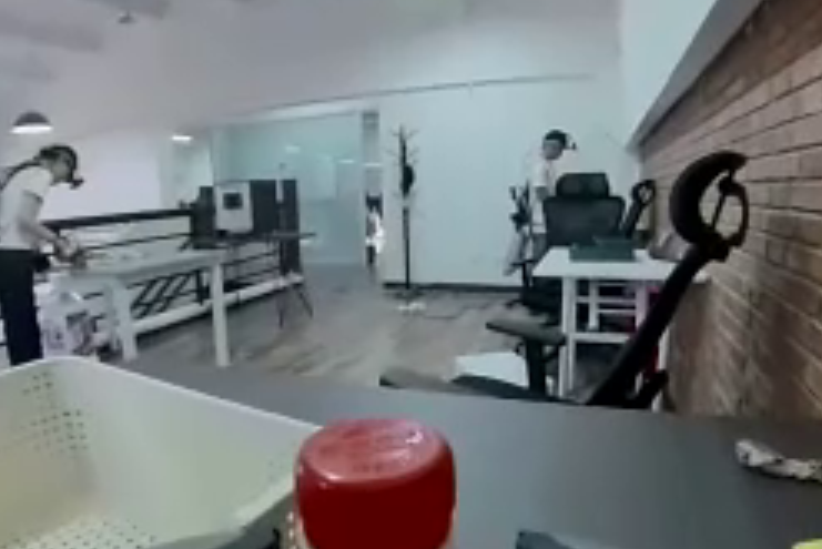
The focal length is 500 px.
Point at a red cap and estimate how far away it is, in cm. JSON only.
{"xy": [374, 480], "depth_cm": 8.7}
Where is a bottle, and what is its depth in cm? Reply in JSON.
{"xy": [384, 544], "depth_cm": 8.7}
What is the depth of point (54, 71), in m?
5.477
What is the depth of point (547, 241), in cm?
305.1
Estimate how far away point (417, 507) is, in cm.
8.8
